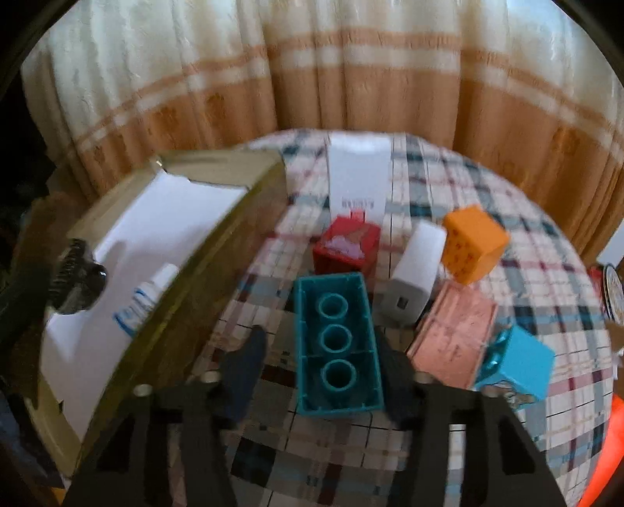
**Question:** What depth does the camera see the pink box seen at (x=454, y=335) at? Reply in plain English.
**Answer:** Close to 11.0 centimetres.

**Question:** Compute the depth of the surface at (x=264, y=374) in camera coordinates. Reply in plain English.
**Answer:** About 12.6 centimetres.

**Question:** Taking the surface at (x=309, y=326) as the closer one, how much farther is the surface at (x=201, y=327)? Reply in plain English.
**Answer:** The gap is 2.6 centimetres.

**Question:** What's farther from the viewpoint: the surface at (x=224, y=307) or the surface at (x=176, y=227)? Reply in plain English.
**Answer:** The surface at (x=176, y=227) is further away.

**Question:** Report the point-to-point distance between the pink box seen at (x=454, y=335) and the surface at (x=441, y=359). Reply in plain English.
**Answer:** About 1.6 centimetres, straight-line.

